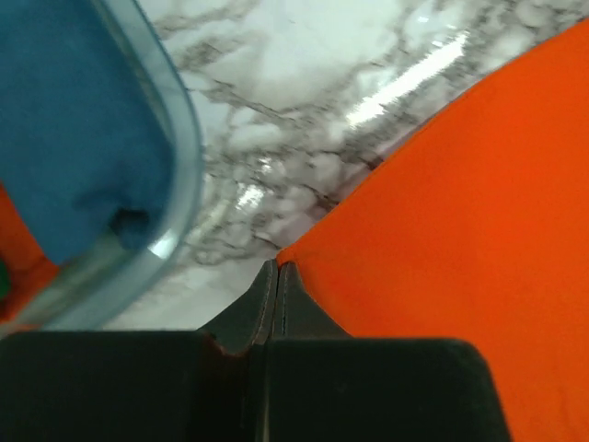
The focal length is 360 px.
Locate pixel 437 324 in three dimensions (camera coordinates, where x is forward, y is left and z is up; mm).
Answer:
(226, -89, -62)

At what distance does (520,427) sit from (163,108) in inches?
11.16

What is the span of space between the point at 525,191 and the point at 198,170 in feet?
0.64

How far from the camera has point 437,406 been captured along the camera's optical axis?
0.096 feet

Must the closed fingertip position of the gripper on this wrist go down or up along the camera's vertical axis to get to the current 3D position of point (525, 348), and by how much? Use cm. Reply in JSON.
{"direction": "down", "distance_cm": 6.0}

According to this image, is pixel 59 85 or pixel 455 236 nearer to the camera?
pixel 59 85

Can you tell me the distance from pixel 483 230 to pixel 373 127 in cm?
9.4

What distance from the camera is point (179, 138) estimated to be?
0.527ft

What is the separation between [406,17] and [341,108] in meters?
0.07

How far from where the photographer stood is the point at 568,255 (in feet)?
0.76

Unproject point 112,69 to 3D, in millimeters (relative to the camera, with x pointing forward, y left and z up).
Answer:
(176, 91, 77)

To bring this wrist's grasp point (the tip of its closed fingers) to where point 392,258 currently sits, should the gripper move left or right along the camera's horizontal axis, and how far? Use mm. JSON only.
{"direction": "right", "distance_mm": 63}

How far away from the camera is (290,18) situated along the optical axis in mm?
224

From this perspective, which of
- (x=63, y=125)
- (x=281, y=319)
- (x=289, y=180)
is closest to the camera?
(x=281, y=319)

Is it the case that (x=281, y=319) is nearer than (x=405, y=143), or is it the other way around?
(x=281, y=319)

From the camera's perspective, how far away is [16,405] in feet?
0.10

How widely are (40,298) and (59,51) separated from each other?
15.8cm

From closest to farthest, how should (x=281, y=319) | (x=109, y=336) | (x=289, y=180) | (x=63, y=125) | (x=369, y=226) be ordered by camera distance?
(x=109, y=336), (x=281, y=319), (x=63, y=125), (x=369, y=226), (x=289, y=180)

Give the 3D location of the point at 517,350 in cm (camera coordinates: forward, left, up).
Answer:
(22.7, -14.1, -8.0)

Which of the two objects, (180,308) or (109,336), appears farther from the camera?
(180,308)

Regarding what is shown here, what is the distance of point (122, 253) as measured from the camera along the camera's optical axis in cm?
23.5

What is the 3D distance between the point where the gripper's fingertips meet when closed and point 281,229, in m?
0.09

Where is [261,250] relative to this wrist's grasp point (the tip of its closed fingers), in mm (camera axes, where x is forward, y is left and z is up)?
(92, 17, 2)

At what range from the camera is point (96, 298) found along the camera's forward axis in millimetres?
163

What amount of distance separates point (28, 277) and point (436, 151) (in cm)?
26.5

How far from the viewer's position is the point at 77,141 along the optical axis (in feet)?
0.55

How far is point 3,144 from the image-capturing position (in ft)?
0.53
